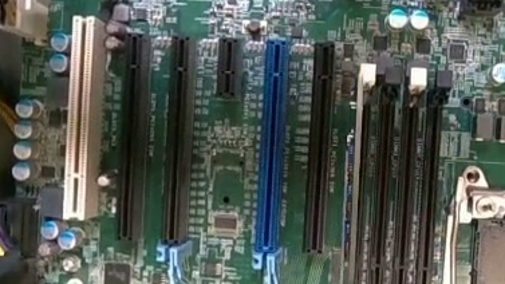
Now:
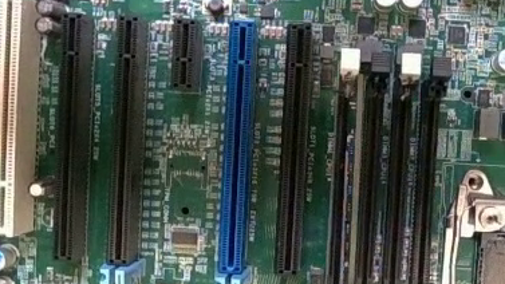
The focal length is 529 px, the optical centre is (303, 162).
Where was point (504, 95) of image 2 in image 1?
[497, 103]
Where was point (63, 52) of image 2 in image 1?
[126, 66]
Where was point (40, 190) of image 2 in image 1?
[106, 181]
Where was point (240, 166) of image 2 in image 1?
[274, 162]
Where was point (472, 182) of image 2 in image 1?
[470, 177]
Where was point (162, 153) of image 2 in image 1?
[207, 151]
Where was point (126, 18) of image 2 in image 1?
[179, 37]
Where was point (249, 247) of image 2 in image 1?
[281, 230]
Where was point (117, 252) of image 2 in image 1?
[170, 233]
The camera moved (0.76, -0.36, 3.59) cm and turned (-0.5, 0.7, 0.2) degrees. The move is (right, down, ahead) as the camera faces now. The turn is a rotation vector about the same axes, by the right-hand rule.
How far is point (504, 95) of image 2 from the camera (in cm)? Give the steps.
Match in image 1: (497, 103)
Lens distortion: small
Without the rotation = (497, 103) rotated by (0.5, -0.7, -0.2) degrees = (490, 98)
Shift in x = 490 - 504 = -14 px
Pixels from centre = 490 - 303 = 187 px
Depth = (focal length · move right - pixels from centre · move ahead) / shift = (529 · 0.76 - 187 · 3.59) / (-14) = (402.04 - 671.33) / (-14) = -269.29 / (-14) = 19.2 cm
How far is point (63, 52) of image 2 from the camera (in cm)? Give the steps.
Match in image 1: (126, 66)
Lens distortion: small
Without the rotation = (126, 66) rotated by (0.5, -0.7, -0.2) degrees = (118, 61)
Shift in x = 118 - 63 = 55 px
Pixels from centre = 118 - 303 = -185 px
Depth = (focal length · move right - pixels from centre · move ahead) / shift = (529 · 0.76 - (-185) · 3.59) / 55 = (402.04 - (-664.15)) / 55 = 1066.19 / 55 = 19.4 cm
